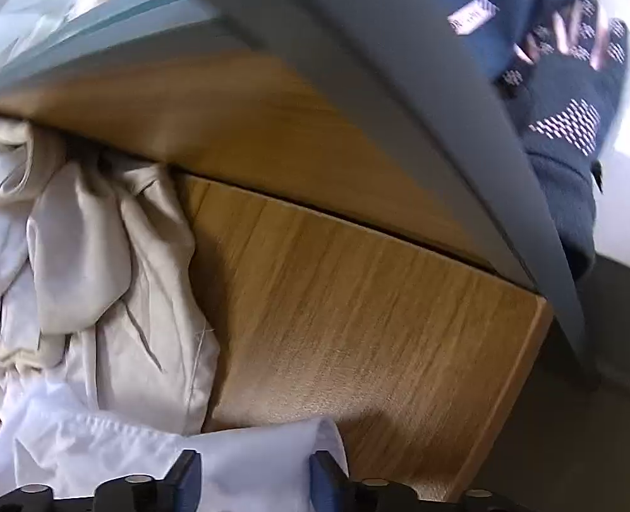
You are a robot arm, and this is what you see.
Which one is farther, camera-wise: the point at column 337, row 371 or the point at column 230, row 192? Answer: I think the point at column 230, row 192.
At what distance from the camera does the point at column 65, row 423 appear in cm? Answer: I'd say 18.8 centimeters.
dist the point at column 117, row 150 to the point at column 337, row 371 in cm? Answer: About 21.1 centimeters apart.
Depth of the point at column 117, row 150 minus depth of the point at column 327, row 330 in cm? Answer: Around 9.5 centimeters deeper.
Does the point at column 370, row 267 sit beyond the 12 centimeters mark from the camera? Write 1 for yes and 0 for no. Answer: 1
how far away is the point at column 222, row 393 from the camera in this shot
Give it in cm. Answer: Somewhere near 22.2 centimeters.
Between the point at column 230, row 192 and the point at column 65, row 423, what's the distance in cm? Answer: Estimated: 14.9 centimeters.
